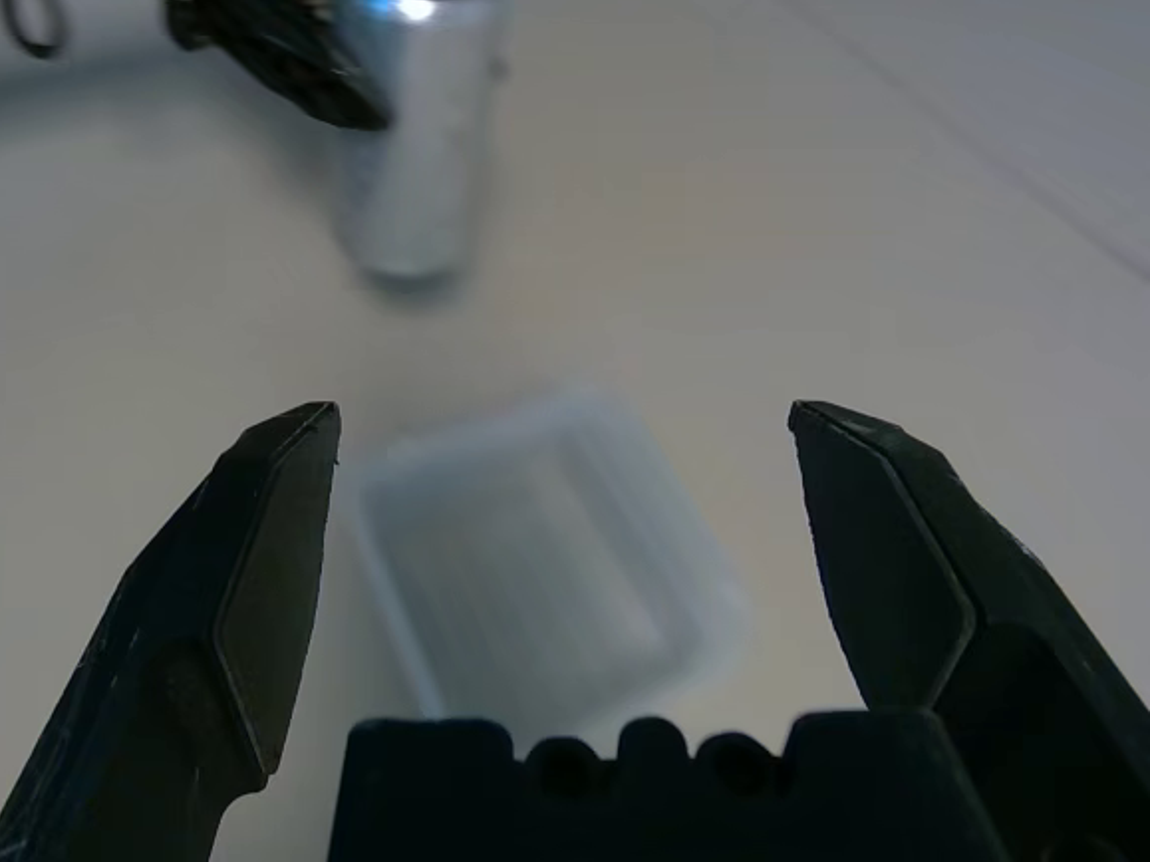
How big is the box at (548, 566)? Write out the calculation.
Physical size ≈ 12.6 cm
Edge pixels: (386, 628), (696, 510)
Size in pixels = √((696 - 386)² + (628 - 510)²) = 332 px
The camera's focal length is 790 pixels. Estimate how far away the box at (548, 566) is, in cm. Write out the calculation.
Distance from the camera = focal length · physical size / size in pixels = 790 · 12.6 / 332 = 30.0 cm
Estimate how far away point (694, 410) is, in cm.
34.2
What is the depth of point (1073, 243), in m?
0.46
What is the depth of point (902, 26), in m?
0.64
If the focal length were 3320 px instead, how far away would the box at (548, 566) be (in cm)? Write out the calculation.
Distance from the camera = focal length · physical size / size in pixels = 3320 · 12.6 / 332 = 126.0 cm
